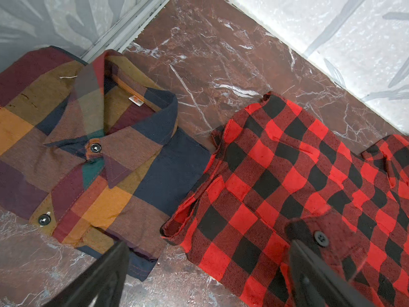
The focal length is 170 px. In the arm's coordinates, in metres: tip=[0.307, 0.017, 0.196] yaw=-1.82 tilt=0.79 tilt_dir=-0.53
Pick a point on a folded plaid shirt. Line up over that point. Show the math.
Folded plaid shirt: at (71, 149)
Going straight down, the gripper lands at: (179, 227)
Offset right in the image: about -0.142 m
Offset up in the image: about 0.092 m
Image right, in the arm's axes = (cos(yaw), sin(yaw)) = (cos(-1.82), sin(-1.82)) = (-0.247, -0.969)
Image up, in the arm's axes = (-sin(yaw), cos(yaw)) = (0.969, -0.247)
Move = offset right * image right + offset up * image up = -0.142 * (-0.247, -0.969) + 0.092 * (0.969, -0.247) = (0.124, 0.115) m
New position = tip + move = (0.307, 0.017) + (0.124, 0.115) = (0.431, 0.132) m
Distance to move = sqrt(0.124^2 + 0.115^2) = 0.169 m
Lined up to begin with (within 0.02 m)? 0.169 >= 0.02, so no
